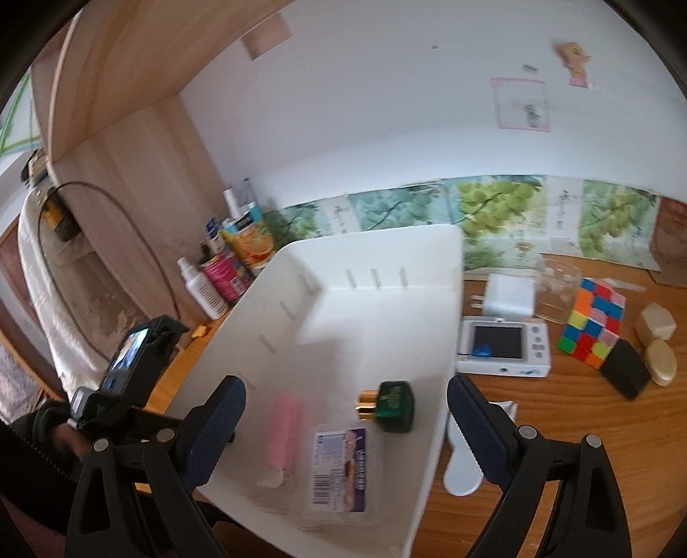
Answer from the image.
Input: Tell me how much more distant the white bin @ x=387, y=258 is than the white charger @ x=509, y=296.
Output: 9 cm
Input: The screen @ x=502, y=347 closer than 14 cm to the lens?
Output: no
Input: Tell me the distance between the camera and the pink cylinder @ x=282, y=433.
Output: 24 cm
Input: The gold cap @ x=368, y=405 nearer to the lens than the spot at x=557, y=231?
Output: yes
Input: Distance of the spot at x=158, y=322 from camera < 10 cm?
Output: no
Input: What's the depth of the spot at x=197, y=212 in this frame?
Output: 43 cm
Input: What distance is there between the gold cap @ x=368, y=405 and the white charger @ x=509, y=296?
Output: 18 cm
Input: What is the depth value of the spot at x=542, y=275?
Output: 27 cm
